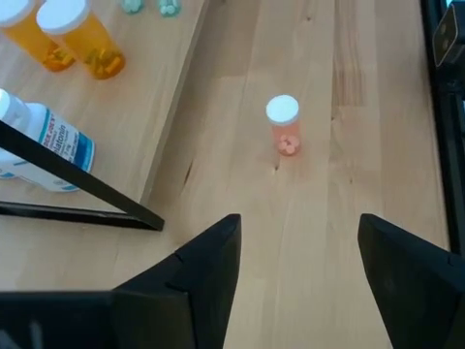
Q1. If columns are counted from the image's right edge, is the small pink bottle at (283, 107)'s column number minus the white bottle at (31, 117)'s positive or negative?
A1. Negative.

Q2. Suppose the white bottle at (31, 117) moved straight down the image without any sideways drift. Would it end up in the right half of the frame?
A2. No.

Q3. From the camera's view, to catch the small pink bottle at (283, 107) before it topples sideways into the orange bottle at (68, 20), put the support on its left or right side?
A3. Left.

